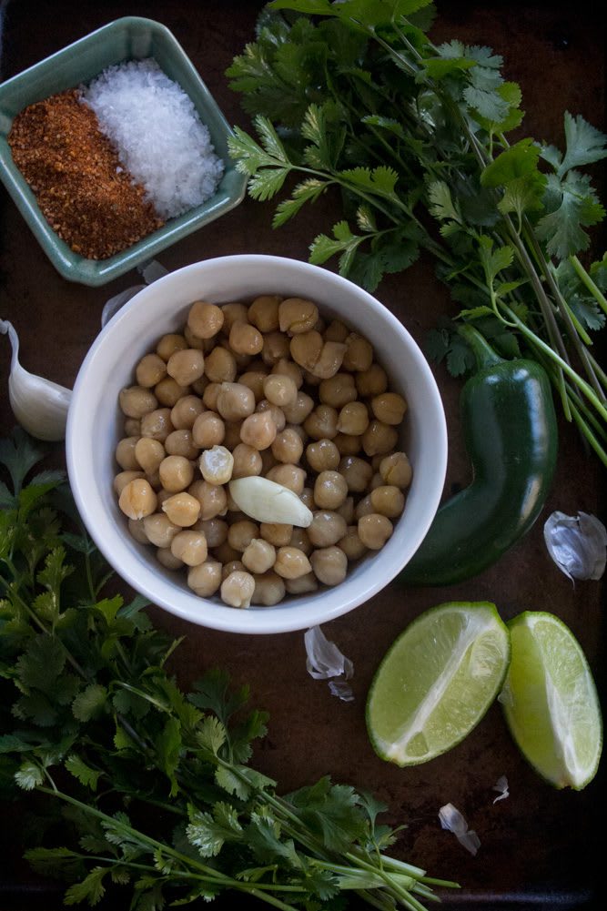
<question>What would the lime wedge at (552, 701) measure tip to tip? Say it as you would aloud.</question>
<answer>Six centimetres.</answer>
<question>Say the depth of the jalapeno pepper at (496, 470). Say it as you would aloud.</question>
<answer>Forty-eight centimetres.</answer>
<question>What's the actual width across the jalapeno pepper at (496, 470)? Say it as you would aloud.</question>
<answer>Three centimetres.</answer>
<question>Does the garbanzo bean pile at (269, 433) stretch wider than 6.8 centimetres?</question>
<answer>Yep.</answer>
<question>Tell me how long the peeled garlic clove at (268, 502) is, end to end. Say it as you would aloud.</question>
<answer>Three centimetres.</answer>
<question>Grasp planning: width of the lime wedge at (552, 701)? Say it as you would aloud.</question>
<answer>Three centimetres.</answer>
<question>Width across the white ceramic bowl at (170, 318), please. Say it as you would aloud.</question>
<answer>Twelve centimetres.</answer>
